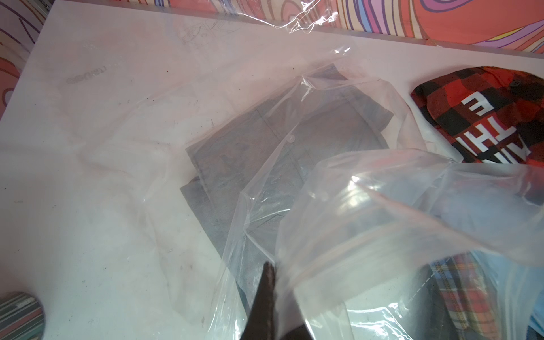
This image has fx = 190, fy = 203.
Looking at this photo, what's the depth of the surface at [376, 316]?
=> 9.7 in.
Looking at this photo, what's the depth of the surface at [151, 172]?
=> 11.0 in.
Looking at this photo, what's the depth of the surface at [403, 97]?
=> 14.1 in.
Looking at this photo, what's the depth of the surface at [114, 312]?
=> 9.1 in.
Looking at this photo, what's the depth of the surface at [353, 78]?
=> 14.1 in.
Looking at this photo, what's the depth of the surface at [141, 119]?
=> 11.8 in.
